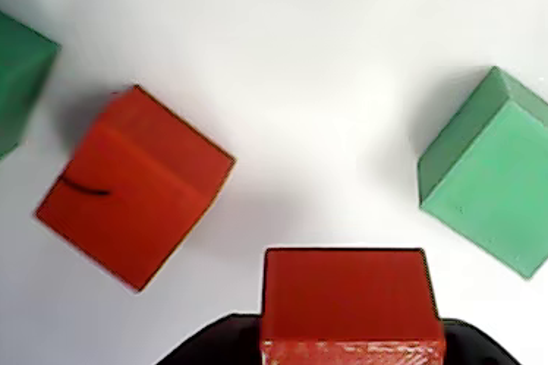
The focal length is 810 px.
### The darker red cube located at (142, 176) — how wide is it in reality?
2.1 centimeters.

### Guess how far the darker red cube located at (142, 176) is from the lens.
11.9 centimeters.

